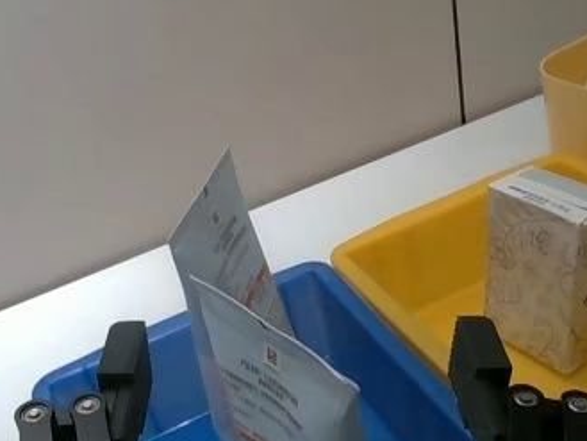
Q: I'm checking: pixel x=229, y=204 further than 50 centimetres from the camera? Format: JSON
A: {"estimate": false}
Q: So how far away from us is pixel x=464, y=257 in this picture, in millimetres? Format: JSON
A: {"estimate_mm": 456}
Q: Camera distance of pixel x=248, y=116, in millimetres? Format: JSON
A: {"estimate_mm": 587}
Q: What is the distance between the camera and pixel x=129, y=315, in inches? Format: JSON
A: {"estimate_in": 20.3}
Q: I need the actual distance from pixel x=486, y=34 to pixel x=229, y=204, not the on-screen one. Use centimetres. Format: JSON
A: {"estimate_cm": 46.7}
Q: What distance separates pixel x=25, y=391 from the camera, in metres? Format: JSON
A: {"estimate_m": 0.464}
